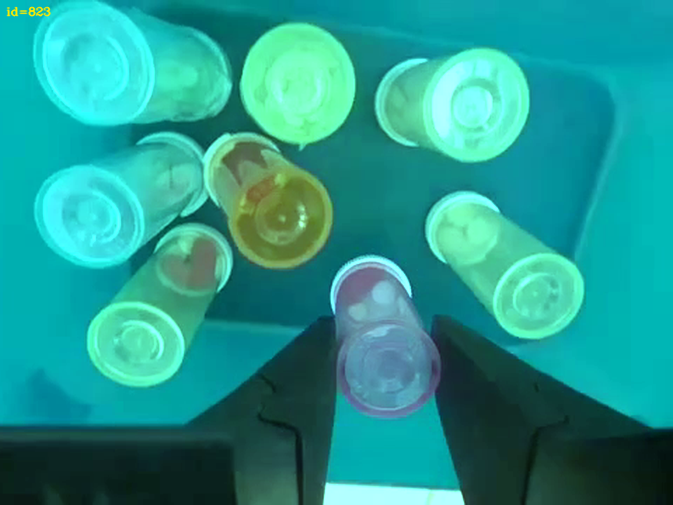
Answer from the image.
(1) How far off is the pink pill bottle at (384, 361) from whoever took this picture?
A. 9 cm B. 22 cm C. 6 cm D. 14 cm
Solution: A
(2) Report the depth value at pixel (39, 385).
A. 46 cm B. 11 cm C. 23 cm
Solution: B
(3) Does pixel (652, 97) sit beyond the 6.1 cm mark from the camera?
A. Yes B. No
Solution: A
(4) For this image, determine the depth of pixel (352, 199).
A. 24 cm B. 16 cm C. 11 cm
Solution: B
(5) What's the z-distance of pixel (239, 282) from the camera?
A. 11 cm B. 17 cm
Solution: B
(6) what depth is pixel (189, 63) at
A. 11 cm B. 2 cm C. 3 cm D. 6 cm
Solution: A
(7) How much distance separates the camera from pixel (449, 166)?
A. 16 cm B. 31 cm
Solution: A
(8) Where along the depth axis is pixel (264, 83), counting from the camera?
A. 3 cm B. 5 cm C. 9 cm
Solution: C
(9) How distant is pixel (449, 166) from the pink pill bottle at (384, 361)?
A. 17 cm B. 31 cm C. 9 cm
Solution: C
